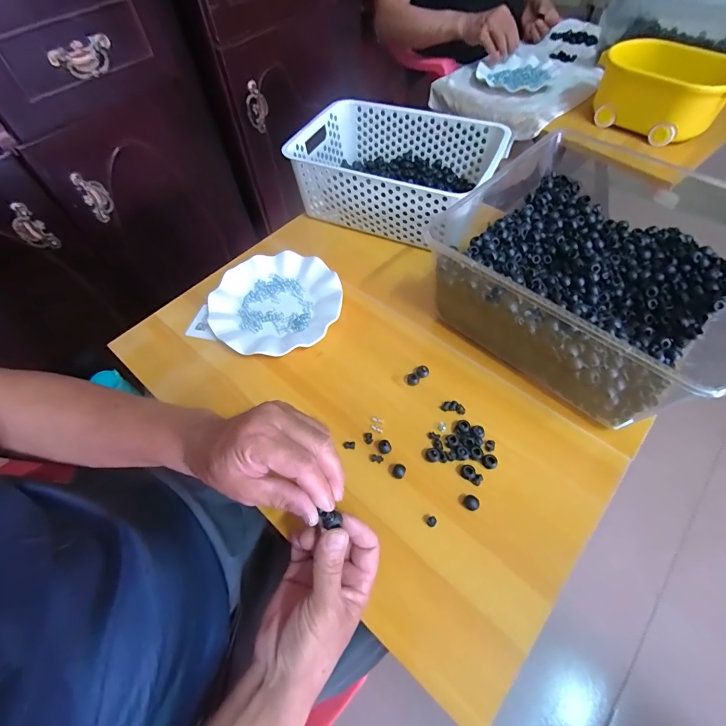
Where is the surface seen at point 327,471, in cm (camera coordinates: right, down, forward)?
(-2.7, 8.3, 28.6)

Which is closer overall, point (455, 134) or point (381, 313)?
point (381, 313)

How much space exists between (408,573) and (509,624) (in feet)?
0.31

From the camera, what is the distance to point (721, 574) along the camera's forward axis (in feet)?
3.33

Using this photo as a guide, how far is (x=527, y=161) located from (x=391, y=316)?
56.9cm

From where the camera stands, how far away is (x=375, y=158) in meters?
0.70

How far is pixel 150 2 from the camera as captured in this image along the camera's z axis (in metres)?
0.56

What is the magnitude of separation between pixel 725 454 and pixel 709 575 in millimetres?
367

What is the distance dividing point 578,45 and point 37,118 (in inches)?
49.22

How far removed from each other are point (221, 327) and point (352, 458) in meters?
0.26

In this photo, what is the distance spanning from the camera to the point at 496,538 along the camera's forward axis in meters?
0.36

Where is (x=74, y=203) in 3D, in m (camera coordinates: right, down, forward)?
(-0.499, -0.275, 0.647)

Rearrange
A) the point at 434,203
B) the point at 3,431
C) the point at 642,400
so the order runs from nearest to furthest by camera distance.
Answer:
the point at 3,431
the point at 642,400
the point at 434,203

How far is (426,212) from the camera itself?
52.6 centimetres

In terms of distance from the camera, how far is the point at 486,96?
865 mm

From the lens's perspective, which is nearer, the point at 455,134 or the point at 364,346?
the point at 364,346

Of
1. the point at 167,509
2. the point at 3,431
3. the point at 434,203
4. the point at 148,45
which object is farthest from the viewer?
the point at 148,45

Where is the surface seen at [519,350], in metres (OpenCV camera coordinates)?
(0.179, -0.014, 0.428)

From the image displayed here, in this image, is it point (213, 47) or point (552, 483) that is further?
point (213, 47)

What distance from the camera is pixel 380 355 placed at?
48.7 centimetres

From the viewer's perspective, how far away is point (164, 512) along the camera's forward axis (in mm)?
419

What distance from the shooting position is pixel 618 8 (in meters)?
0.96

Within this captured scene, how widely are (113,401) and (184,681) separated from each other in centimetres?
24.2
